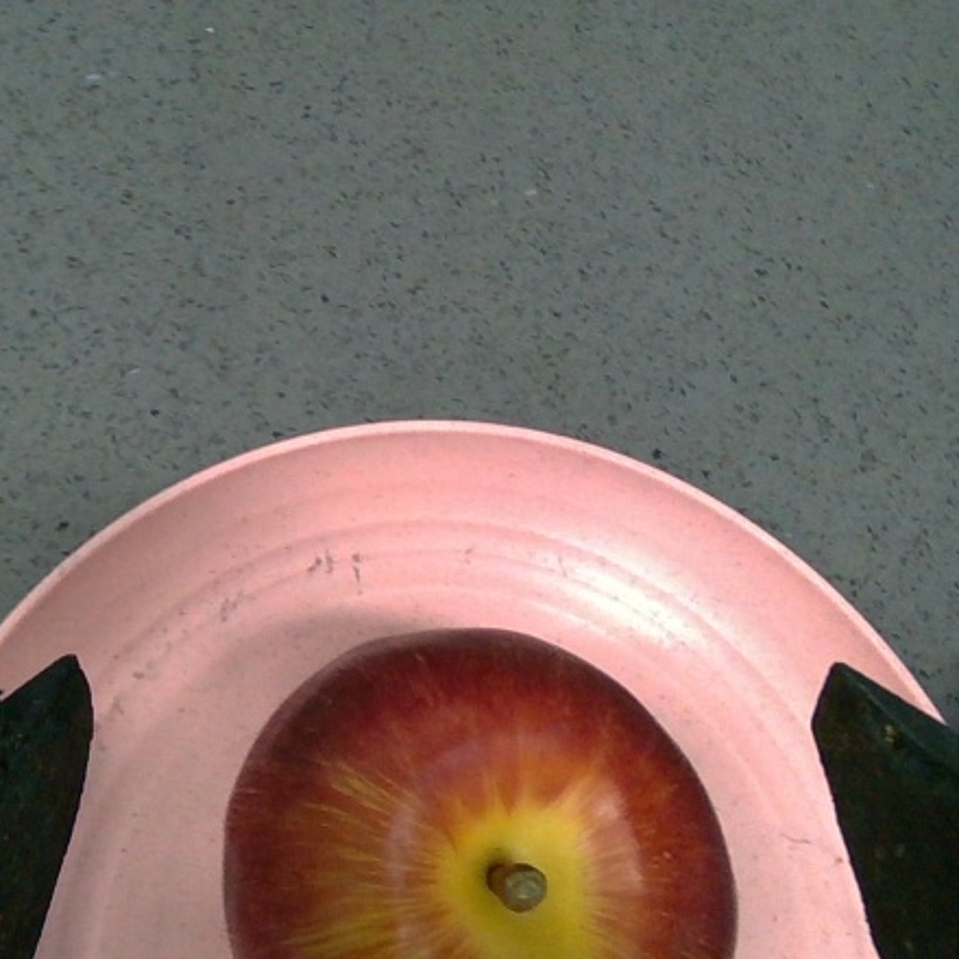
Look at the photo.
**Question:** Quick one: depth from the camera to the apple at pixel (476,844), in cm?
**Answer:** 11.5 centimetres

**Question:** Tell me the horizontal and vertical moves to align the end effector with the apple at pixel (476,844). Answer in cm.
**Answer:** 0.5 centimetres to the right, 2.6 centimetres down

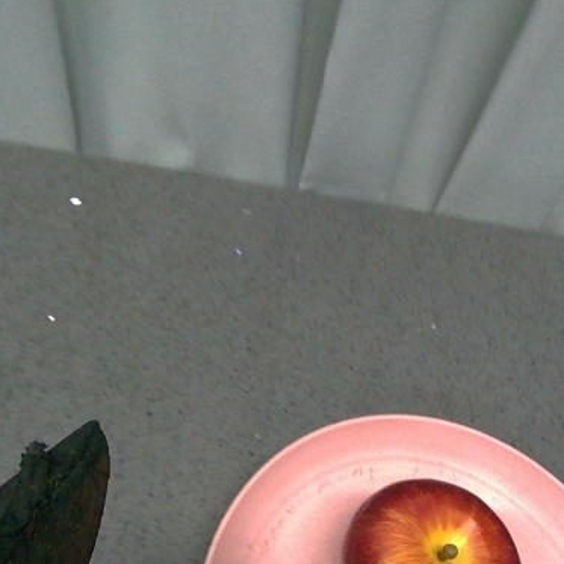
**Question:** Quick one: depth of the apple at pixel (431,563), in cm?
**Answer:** 25.2 centimetres

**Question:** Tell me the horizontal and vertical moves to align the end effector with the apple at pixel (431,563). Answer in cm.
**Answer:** 4.6 centimetres to the right, 14.1 centimetres down

